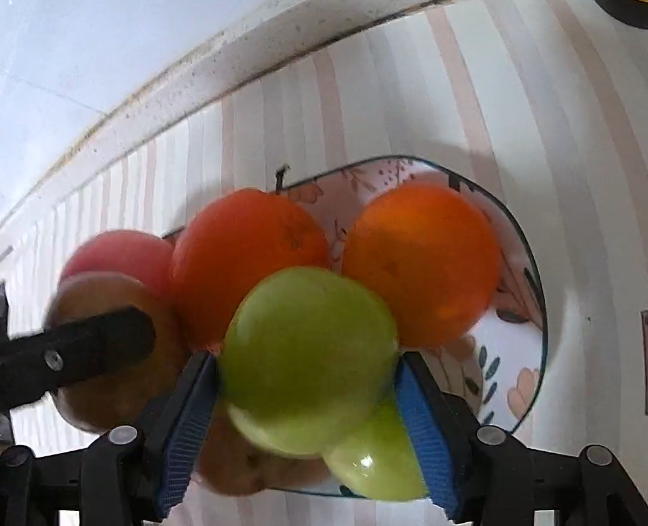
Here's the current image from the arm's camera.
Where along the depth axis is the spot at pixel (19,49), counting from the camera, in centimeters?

18.5 cm

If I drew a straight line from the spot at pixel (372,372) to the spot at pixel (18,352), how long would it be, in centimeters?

9.6 cm

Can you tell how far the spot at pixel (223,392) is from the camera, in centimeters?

10.7 cm

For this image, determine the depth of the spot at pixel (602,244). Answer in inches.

5.7 in

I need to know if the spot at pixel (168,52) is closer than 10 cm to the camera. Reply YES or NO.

NO

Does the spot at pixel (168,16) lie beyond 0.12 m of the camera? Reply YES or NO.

YES

